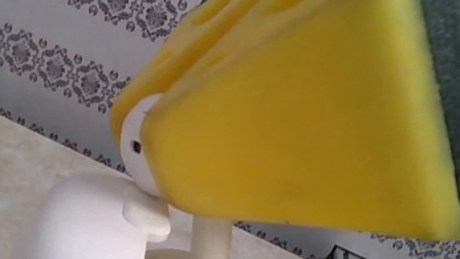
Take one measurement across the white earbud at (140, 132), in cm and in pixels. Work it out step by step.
Real size ≈ 1.3 cm
Opposite edges: (140, 186), (141, 101)
Size in pixels = sqrt((141 - 140)^2 + (186 - 101)^2) = 85 px
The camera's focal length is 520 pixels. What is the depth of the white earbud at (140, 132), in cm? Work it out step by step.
Depth = focal length * real size / size in pixels = 520 * 1.3 / 85 = 8.0 cm
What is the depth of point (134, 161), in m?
0.079
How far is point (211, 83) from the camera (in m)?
0.066
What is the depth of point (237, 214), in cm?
7.2
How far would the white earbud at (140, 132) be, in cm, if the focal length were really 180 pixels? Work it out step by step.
Depth = focal length * real size / size in pixels = 180 * 1.3 / 85 = 2.8 cm
